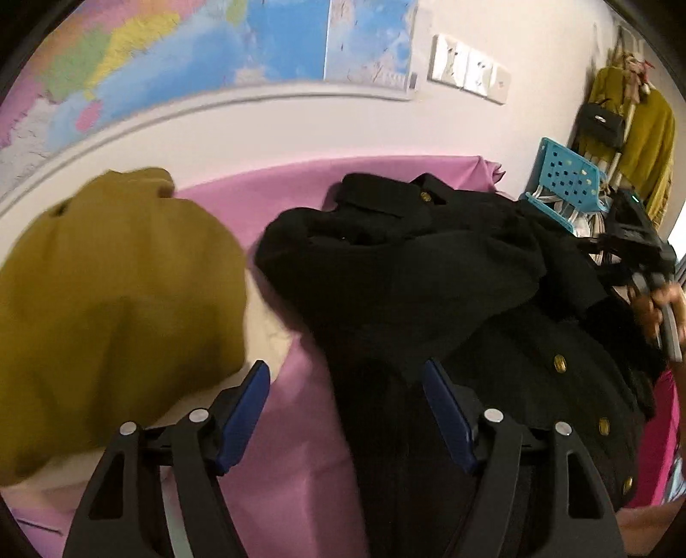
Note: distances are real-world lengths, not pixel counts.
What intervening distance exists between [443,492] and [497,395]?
0.288ft

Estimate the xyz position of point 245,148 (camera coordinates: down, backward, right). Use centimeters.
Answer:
(-17.4, -26.3, -11.7)

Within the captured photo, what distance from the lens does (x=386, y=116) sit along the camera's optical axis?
1.040 ft

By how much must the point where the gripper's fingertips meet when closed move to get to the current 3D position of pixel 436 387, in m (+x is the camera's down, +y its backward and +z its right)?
(0.001, 0.038, 0.036)

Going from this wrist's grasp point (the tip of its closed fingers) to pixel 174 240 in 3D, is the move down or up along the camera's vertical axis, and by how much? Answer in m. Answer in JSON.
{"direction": "up", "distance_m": 0.067}

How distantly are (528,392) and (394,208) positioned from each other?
0.768 feet

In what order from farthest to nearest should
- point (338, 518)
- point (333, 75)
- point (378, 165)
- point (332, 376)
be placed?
point (378, 165) > point (333, 75) > point (332, 376) > point (338, 518)

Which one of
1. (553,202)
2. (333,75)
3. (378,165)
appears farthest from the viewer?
(553,202)

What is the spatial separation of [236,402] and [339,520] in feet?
0.31

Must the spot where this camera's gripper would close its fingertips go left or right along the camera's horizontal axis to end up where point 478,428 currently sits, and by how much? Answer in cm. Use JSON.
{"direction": "right", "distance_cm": 4.2}

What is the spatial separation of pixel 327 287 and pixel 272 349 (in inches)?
2.09

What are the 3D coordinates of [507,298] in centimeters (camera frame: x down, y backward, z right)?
(0.3, -18.2, 13.3)

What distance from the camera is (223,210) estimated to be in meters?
0.28

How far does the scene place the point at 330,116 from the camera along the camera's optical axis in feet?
0.93

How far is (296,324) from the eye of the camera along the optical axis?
18.8 centimetres

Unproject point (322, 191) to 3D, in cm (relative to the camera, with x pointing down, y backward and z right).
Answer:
(-13.8, -33.2, -2.7)

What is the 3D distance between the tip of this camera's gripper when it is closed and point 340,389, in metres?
0.04

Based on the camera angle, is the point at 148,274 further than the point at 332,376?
No

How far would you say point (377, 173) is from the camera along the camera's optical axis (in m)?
0.36

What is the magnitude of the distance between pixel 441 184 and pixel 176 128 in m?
0.34

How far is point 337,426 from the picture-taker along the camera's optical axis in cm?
14.2

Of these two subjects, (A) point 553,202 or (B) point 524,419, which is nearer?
(B) point 524,419

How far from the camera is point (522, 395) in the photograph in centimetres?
16.1

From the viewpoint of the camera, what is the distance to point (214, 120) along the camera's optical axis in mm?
219

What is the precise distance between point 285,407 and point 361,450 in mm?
51

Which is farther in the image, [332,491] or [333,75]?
[333,75]

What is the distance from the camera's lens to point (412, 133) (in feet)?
1.17
